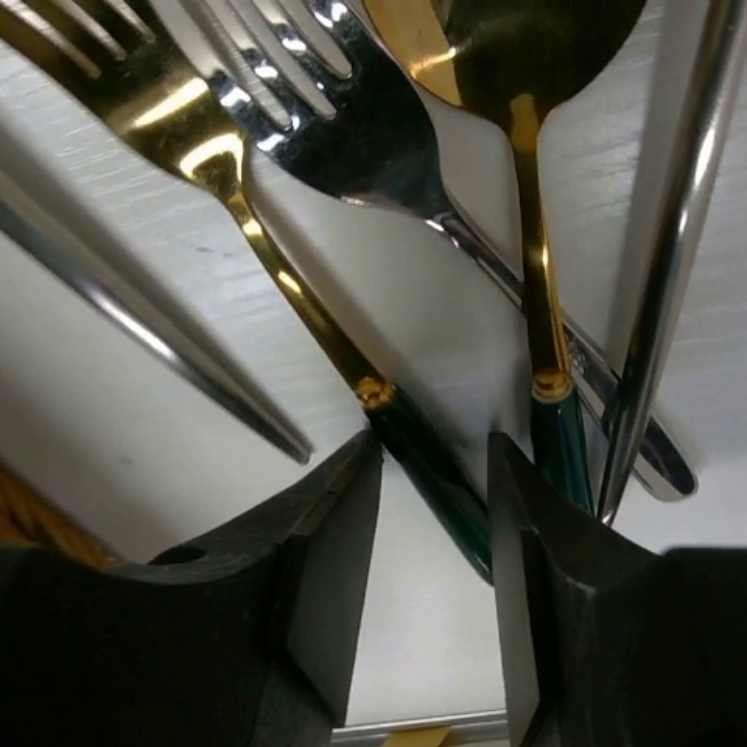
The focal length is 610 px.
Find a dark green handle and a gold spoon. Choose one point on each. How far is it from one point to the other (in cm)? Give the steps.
Dark green handle: pixel (402, 427), depth ≈ 13.6 cm
Gold spoon: pixel (506, 61), depth ≈ 8.6 cm
Offset across the image ≈ 6.0 cm
Depth offset = 13.6 − 8.6 = 5.0 cm
Total distance = √(offset across the image² + depth offset²) = √(6.0² + 5.0²) = 7.8 cm
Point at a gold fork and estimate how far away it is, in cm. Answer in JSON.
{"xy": [108, 50], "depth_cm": 8.8}
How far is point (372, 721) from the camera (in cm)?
27.5
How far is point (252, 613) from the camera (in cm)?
6.2
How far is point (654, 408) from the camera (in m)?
0.140
